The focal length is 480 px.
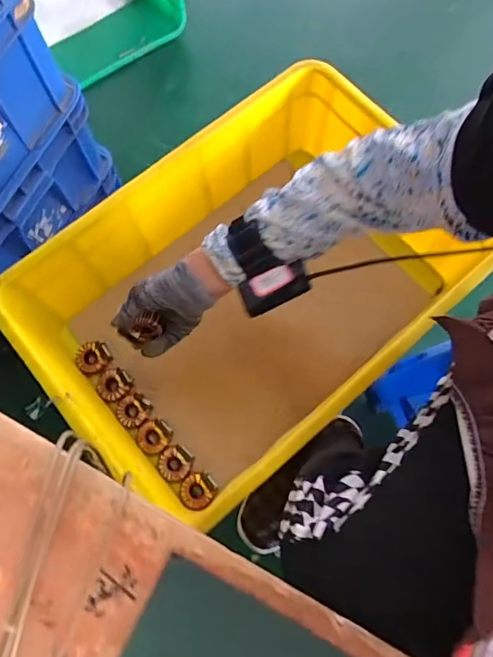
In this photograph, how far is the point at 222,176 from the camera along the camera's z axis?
2.603 ft

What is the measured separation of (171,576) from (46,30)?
1521 millimetres

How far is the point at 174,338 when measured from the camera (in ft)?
1.838

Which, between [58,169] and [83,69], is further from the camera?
[83,69]

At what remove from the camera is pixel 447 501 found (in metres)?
0.550

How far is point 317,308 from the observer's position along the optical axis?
72.7 cm

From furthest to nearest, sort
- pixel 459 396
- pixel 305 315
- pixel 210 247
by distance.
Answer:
pixel 305 315 → pixel 210 247 → pixel 459 396

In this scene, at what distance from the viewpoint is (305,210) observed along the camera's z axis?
43.2 cm

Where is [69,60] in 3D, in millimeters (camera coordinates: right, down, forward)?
(-476, -723, 1277)

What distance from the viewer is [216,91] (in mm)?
1272

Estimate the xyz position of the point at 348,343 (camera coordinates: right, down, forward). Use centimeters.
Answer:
(16.0, 2.3, 75.3)

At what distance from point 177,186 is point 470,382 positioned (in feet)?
1.611

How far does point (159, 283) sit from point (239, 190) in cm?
43.5

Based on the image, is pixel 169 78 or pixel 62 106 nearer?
pixel 62 106

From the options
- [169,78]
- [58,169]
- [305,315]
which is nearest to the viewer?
[305,315]

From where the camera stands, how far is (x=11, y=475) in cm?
30.6

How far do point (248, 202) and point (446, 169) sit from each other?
1.952 feet

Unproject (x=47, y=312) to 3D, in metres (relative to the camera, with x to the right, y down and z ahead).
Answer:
(-0.296, -0.024, 0.710)

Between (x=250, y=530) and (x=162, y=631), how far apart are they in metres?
0.421

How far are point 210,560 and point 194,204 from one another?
1.957 feet

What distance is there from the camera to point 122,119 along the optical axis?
1.265 meters

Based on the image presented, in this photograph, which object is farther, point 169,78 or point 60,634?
point 169,78

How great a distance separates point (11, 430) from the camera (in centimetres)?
31.4
